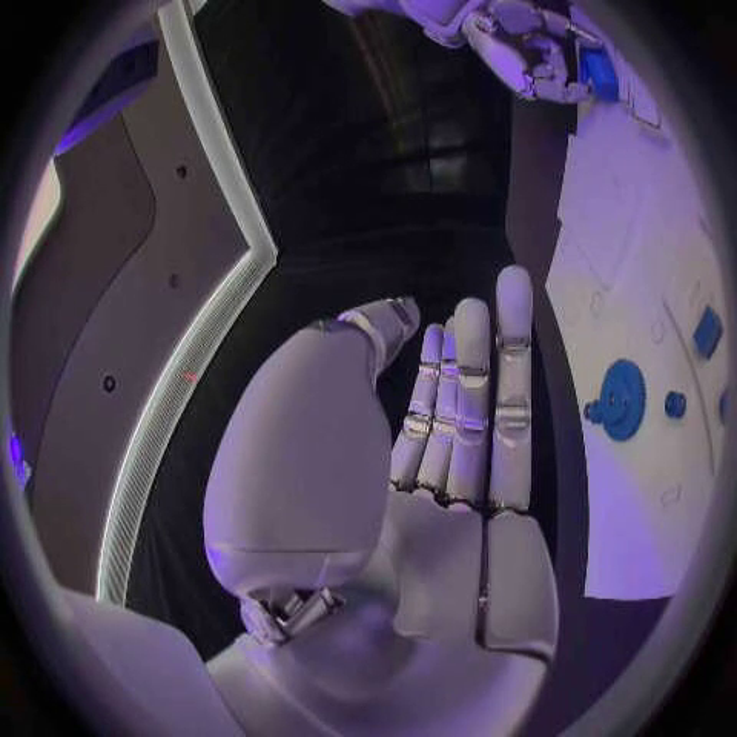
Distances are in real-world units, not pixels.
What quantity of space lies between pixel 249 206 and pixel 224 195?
7.91 inches

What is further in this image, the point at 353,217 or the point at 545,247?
the point at 353,217

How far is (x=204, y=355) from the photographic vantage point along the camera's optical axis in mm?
1040

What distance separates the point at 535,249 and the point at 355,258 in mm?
793

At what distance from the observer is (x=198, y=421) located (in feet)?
2.87

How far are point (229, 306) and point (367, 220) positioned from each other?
0.98 meters

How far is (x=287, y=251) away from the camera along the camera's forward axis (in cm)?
144.3

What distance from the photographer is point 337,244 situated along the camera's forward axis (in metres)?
1.12

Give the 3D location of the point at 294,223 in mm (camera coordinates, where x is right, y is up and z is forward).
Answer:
(-524, 788, 1224)

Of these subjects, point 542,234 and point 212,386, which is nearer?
point 542,234

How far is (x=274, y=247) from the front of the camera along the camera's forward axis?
1.40 meters

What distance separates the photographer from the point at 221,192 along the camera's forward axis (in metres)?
1.01

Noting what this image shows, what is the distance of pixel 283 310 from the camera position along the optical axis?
3.313 ft

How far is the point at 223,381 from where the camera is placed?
0.95m

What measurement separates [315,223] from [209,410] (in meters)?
1.07

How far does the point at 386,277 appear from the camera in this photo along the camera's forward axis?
0.81 m

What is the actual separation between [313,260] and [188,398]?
1047 mm

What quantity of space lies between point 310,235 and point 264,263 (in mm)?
412

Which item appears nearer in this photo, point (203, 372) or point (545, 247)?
point (545, 247)

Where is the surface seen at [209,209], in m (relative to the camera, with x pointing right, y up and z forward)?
(-1.063, 0.836, 0.964)

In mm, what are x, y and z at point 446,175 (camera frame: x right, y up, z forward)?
(297, 612, 659)
